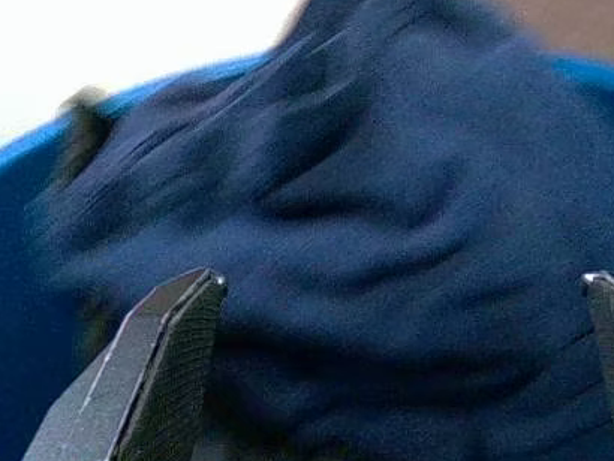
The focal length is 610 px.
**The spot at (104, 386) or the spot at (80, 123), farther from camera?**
the spot at (80, 123)

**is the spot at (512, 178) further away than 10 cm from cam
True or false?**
true

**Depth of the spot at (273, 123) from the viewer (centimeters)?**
18.7 cm

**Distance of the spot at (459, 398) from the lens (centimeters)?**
19.1 cm

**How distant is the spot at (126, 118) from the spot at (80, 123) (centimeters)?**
1.7 cm

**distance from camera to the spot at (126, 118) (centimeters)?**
23.1 cm

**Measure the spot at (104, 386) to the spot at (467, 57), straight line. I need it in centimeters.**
17.5 cm

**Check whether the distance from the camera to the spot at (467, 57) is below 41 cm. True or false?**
true

